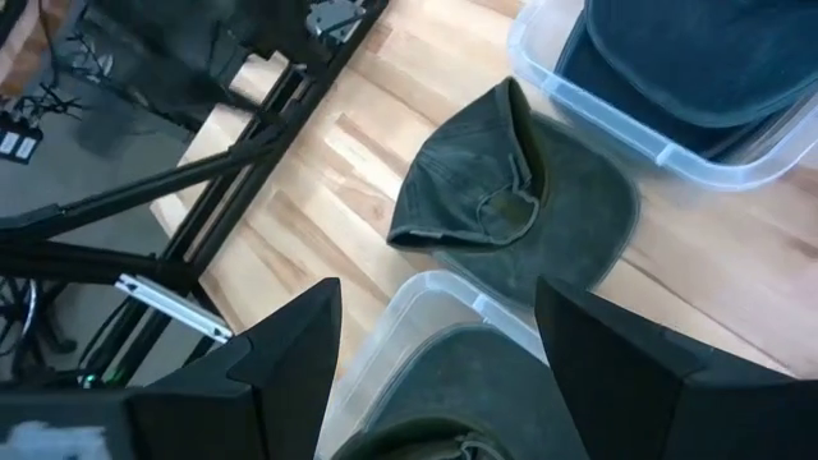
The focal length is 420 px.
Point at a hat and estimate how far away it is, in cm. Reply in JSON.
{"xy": [518, 203], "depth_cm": 40.7}
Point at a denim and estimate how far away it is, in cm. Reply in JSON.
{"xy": [583, 65], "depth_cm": 31.2}
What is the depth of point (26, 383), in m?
0.531
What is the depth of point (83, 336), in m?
1.993
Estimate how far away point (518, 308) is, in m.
0.366
